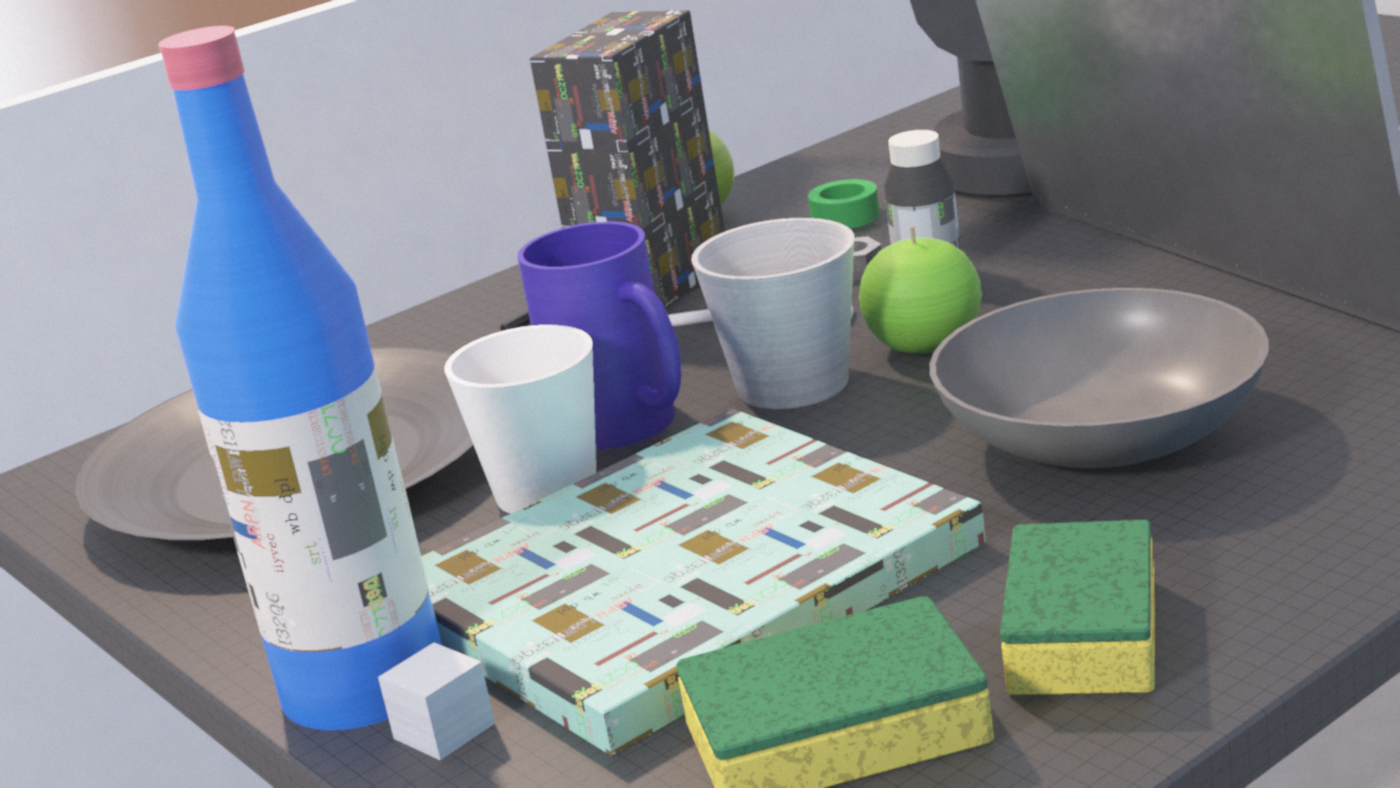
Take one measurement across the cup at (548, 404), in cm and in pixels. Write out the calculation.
Real size ≈ 6.6 cm
Edge pixels: (471, 435), (592, 387)
Apparent size = sqrt((592 - 471)^2 + (435 - 387)^2) = 130 px
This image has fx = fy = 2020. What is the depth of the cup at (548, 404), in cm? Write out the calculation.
Distance from the camera = focal length * real size / apparent size = 2020 * 6.6 / 130 = 102.6 cm
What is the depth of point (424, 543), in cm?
103.6
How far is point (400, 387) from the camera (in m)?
1.20
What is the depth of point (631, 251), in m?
1.07
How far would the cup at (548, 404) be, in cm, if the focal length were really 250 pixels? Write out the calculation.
Distance from the camera = focal length * real size / apparent size = 250 * 6.6 / 130 = 12.7 cm
